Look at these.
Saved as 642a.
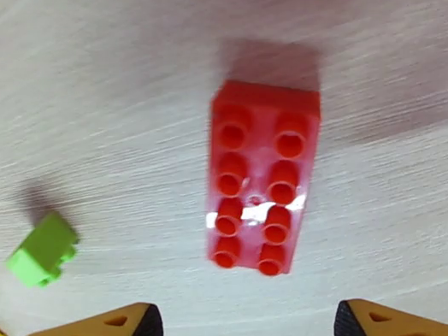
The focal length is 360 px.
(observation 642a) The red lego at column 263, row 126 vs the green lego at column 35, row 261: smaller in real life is the green lego.
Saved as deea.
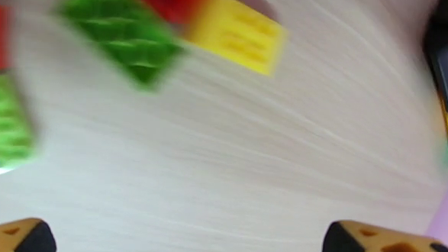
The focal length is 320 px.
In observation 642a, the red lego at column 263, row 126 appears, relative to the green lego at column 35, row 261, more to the right.
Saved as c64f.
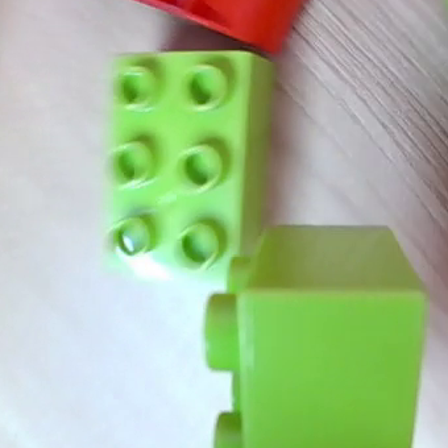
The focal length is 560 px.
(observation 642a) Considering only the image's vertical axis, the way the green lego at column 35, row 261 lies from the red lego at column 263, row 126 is down.
